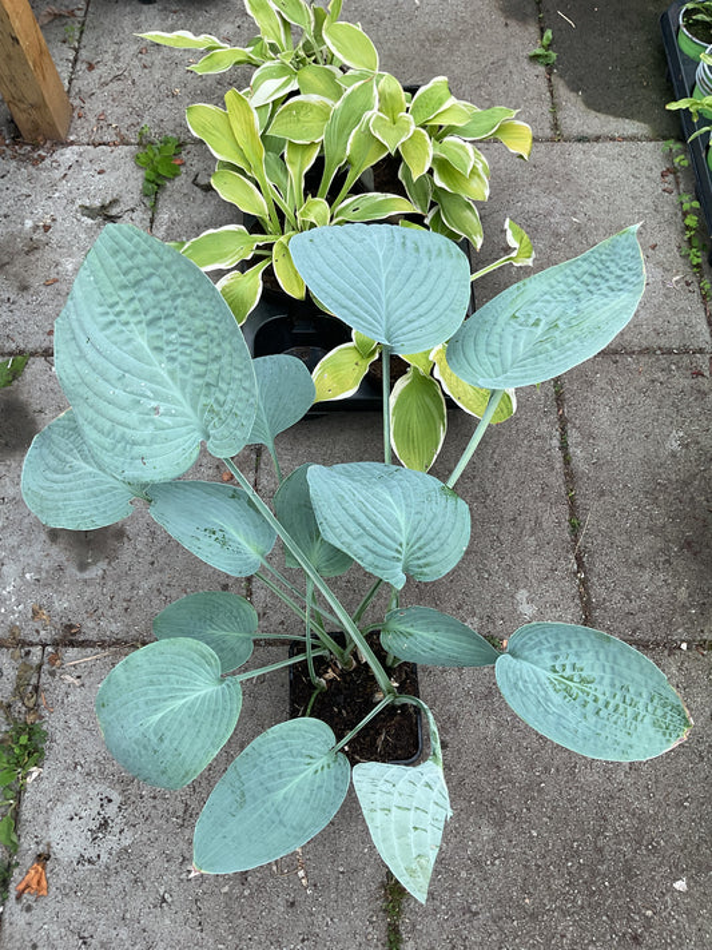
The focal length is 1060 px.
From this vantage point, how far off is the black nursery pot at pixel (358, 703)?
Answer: approx. 1102 millimeters
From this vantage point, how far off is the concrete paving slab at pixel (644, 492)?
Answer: approx. 1320 millimeters
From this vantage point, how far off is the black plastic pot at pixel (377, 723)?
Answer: approx. 1111 millimeters
